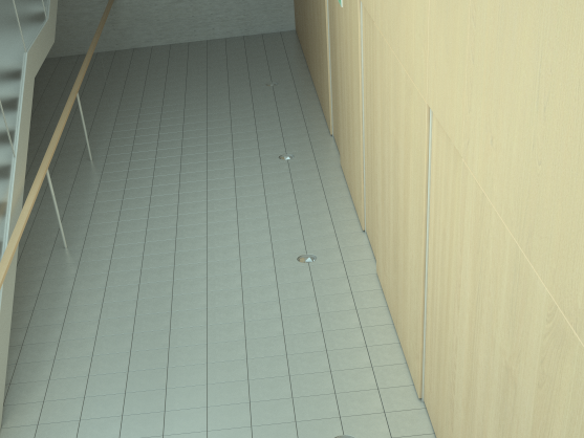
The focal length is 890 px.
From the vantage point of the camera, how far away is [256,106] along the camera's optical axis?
13.7 metres

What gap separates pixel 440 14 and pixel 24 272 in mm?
5401

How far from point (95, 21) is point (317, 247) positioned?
965 centimetres

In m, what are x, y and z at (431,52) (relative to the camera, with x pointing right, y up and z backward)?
(0.76, 0.85, -5.55)

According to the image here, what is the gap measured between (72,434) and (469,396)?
3084 mm

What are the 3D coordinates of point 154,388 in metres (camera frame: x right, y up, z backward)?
(-1.07, -1.26, -6.94)

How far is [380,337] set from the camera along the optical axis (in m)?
7.40

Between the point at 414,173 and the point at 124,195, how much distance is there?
17.7 feet

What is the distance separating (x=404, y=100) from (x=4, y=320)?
3.46 meters

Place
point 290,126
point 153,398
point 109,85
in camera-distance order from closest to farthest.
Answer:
point 153,398 → point 290,126 → point 109,85

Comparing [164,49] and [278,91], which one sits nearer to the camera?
[278,91]

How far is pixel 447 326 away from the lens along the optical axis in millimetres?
5531

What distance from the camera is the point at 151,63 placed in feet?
54.0

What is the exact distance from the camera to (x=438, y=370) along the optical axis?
19.2 ft

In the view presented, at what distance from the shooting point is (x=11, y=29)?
30.9ft

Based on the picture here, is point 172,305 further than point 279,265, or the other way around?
point 279,265

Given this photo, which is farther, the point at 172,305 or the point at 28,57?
the point at 28,57

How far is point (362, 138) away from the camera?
9.07 m

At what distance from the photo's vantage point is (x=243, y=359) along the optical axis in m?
7.24

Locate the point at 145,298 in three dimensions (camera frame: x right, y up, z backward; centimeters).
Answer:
(-135, -69, -842)

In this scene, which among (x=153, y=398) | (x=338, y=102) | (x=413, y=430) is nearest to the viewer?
(x=413, y=430)

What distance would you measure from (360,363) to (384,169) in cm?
156

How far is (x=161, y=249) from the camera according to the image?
30.8 ft
